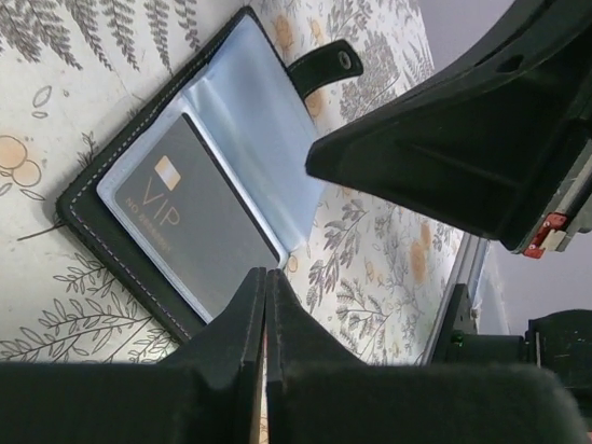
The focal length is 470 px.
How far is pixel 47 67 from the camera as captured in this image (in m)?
0.14

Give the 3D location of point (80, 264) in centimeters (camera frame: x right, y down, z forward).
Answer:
(-6.8, 1.3, 14.2)

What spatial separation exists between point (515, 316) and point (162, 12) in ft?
2.37

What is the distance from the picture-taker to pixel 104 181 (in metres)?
0.15

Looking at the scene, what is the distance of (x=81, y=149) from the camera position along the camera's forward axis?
14.7 cm

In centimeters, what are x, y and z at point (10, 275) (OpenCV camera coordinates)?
(-7.9, 1.5, 12.4)

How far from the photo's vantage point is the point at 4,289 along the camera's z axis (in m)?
0.12

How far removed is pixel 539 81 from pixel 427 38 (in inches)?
18.42

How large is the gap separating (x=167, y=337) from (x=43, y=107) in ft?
0.29

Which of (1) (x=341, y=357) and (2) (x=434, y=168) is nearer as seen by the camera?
(1) (x=341, y=357)

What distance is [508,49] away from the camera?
0.17 m

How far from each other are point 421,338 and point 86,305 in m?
0.32

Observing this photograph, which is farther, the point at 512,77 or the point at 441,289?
the point at 441,289

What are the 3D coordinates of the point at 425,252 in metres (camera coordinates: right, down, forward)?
(0.121, 0.029, 0.441)

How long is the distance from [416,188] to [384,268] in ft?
0.57

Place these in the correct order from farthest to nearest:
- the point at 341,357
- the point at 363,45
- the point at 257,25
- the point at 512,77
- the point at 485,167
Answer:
1. the point at 363,45
2. the point at 257,25
3. the point at 485,167
4. the point at 512,77
5. the point at 341,357

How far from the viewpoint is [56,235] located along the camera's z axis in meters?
0.14

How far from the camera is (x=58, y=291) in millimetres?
135

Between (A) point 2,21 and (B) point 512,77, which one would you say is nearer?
(A) point 2,21

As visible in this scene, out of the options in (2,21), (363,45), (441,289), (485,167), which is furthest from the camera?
(441,289)

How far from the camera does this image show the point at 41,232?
0.436ft

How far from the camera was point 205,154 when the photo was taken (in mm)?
183

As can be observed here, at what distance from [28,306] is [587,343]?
1.286 feet
